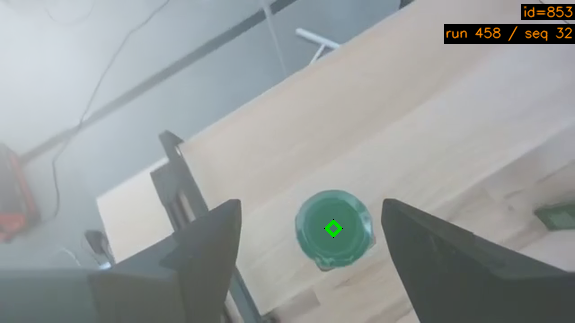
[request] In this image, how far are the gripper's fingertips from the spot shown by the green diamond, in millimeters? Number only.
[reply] 60
